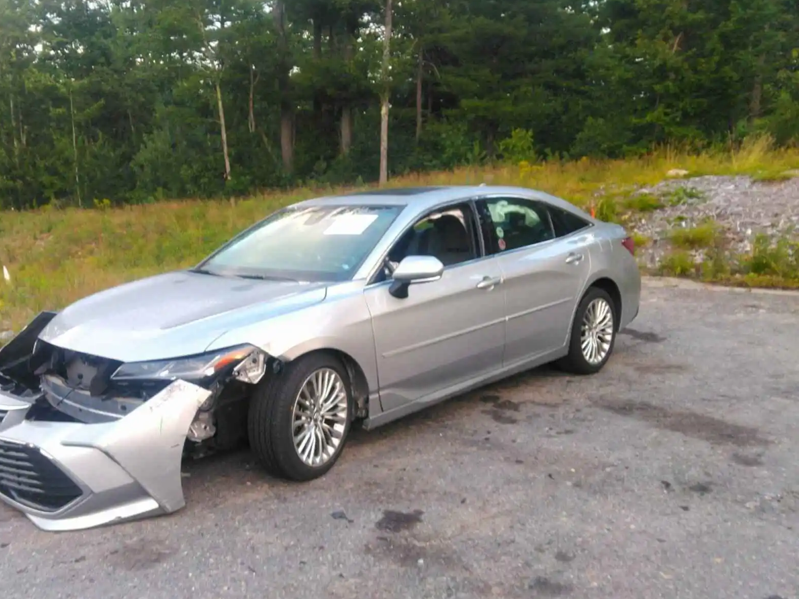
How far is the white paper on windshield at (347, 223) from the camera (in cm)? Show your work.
Opposite edges: (323, 233), (378, 215)
Actual size ≈ 38.0 cm
Apparent size = √((378 − 323)² + (233 − 215)²) = 58 px
Focal length ≈ 750 px
Depth = focal length × actual size ÷ apparent size = 750 × 38.0 ÷ 58 = 491.4 cm
